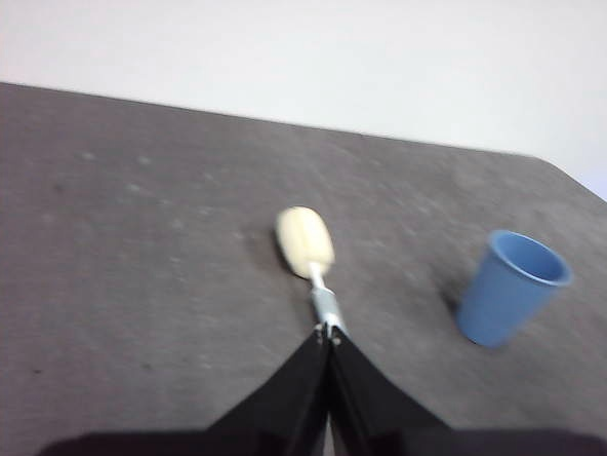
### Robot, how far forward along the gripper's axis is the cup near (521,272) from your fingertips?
Roughly 11.3 in

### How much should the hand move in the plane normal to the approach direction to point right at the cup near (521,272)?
7.1 in right, 4.1 in down

